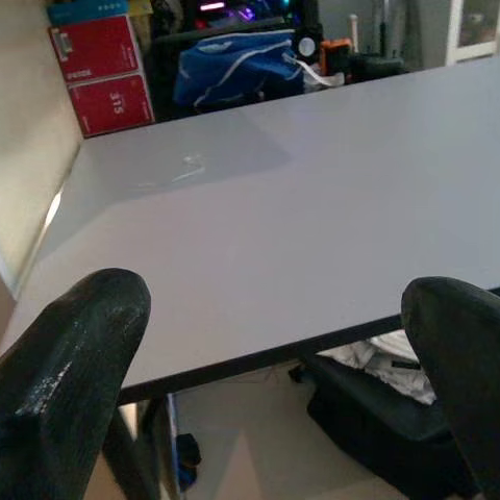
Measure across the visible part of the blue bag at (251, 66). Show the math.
Actual size ≈ 27.7 cm
Edges: (175, 81), (293, 58)
Apparent size = √((293 − 175)² + (81 − 58)²) = 120 px
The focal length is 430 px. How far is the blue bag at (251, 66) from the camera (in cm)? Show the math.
Depth = focal length × actual size / apparent size = 430 × 27.7 / 120 = 99.3 cm
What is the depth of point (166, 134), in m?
0.76
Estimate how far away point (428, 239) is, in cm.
34.6
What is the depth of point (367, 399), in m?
0.84
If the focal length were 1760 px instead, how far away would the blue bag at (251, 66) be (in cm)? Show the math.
Depth = focal length × actual size / apparent size = 1760 × 27.7 / 120 = 406.3 cm
